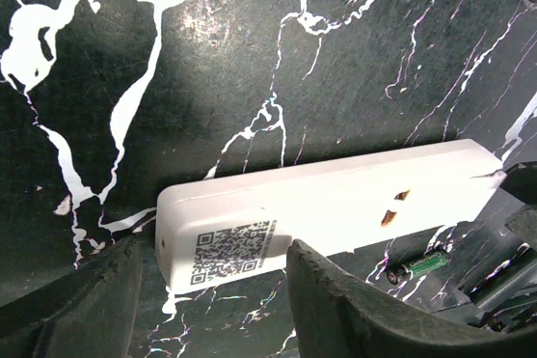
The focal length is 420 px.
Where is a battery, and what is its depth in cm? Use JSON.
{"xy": [431, 261], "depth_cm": 25.7}
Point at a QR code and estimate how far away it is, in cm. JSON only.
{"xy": [232, 249], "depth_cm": 13.7}
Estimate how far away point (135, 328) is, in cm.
18.7
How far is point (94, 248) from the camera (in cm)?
14.4
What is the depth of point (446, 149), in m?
0.177
